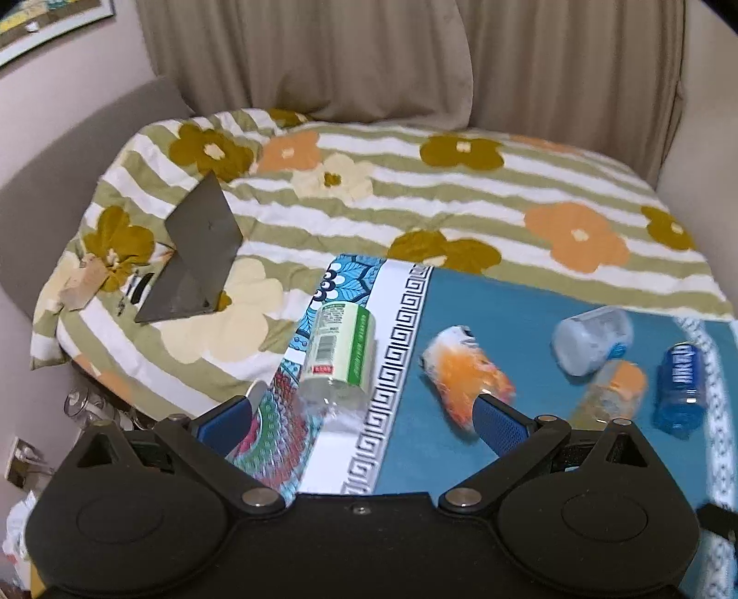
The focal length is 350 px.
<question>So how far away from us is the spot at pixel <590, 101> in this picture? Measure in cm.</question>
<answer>90.5 centimetres.</answer>
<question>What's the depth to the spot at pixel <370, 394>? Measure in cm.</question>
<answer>32.4 centimetres.</answer>
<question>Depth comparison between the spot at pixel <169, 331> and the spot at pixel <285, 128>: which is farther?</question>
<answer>The spot at pixel <285, 128>.</answer>
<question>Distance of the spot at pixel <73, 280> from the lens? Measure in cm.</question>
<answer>64.1 centimetres.</answer>
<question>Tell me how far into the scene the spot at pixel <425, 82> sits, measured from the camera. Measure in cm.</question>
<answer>101.4 centimetres.</answer>
